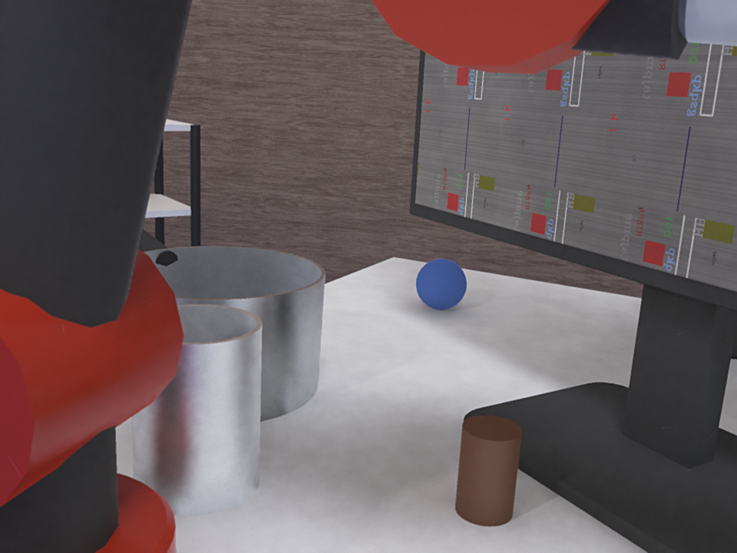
1. In this picture, how far from the camera is the ball at <441, 284>?
A. 828 millimetres
B. 469 millimetres
C. 1462 millimetres
A. 828 millimetres
2. whats closer to the camera the mug at <206, 415> or the point at <269, 83>
A. the point at <269, 83>
B. the mug at <206, 415>
B. the mug at <206, 415>
3. Less than 800 millimetres from the camera: is that where the cylinder at <487, 470> is?
A. No
B. Yes
B. Yes
4. Range to the point at <55, 87>?
A. 179 millimetres
B. 83 millimetres
C. 122 millimetres
D. 262 millimetres
D. 262 millimetres
